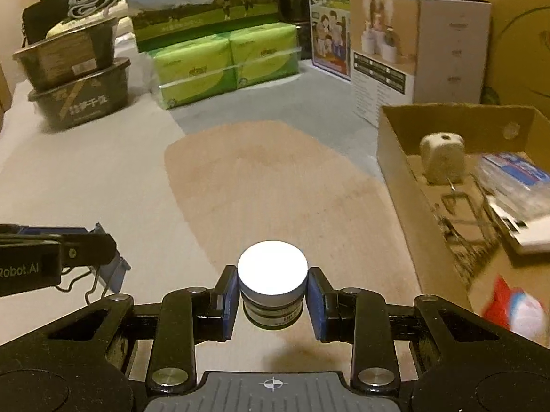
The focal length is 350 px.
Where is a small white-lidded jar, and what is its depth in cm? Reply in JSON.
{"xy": [272, 269], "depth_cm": 12.8}
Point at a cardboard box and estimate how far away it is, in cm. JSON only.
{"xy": [418, 38], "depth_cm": 31.7}
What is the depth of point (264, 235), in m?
0.306
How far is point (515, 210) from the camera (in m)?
0.268
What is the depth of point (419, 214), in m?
0.237
